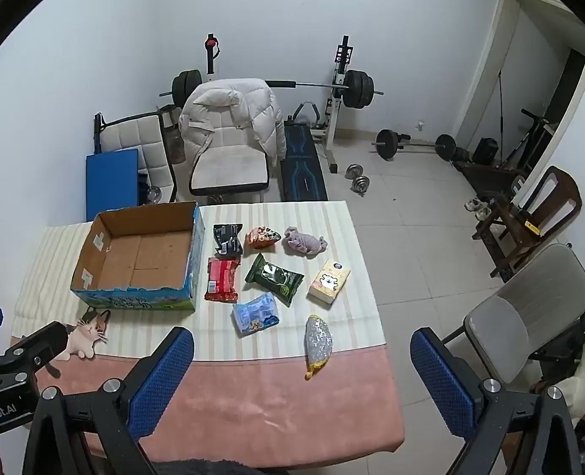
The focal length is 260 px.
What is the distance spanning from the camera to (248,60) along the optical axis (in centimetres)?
180.5

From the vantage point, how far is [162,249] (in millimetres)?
673

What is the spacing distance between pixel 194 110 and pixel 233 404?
1.453m

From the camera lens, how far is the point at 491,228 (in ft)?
6.042

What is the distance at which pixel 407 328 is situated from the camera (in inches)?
50.91

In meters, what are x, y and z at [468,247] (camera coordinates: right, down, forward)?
(1.379, 0.060, 1.702)

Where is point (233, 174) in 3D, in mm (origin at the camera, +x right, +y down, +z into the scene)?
(-325, -346, 1370)

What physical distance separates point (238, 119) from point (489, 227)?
2040 mm

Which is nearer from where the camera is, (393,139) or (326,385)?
(326,385)

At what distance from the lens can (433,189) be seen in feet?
6.915

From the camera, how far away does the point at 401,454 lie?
0.844m

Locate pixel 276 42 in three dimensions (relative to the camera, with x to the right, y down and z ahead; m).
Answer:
(-0.152, -1.622, 1.696)

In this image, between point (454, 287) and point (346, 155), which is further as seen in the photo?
point (346, 155)

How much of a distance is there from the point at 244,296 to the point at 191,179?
97.0 cm

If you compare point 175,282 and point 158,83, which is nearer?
point 175,282

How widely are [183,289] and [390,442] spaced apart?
0.569 metres

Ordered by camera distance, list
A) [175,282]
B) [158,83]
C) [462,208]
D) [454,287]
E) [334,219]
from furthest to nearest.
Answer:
[462,208] → [158,83] → [454,287] → [334,219] → [175,282]

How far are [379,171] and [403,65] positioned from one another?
111.1 centimetres

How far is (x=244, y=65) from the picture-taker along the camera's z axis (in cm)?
182.7

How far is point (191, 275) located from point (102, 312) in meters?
0.313

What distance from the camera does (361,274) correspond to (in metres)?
0.669

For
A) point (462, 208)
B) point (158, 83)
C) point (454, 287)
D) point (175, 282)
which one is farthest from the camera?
point (462, 208)

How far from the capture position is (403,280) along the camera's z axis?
1494mm
